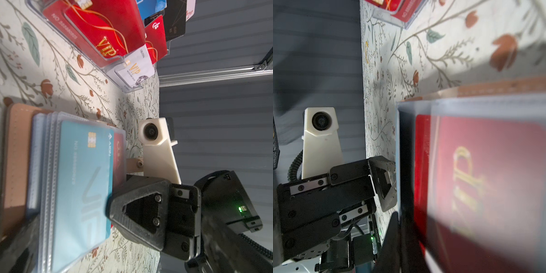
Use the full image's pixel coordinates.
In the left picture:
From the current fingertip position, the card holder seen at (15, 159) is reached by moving 6 cm to the left, 4 cm up and 1 cm forward.
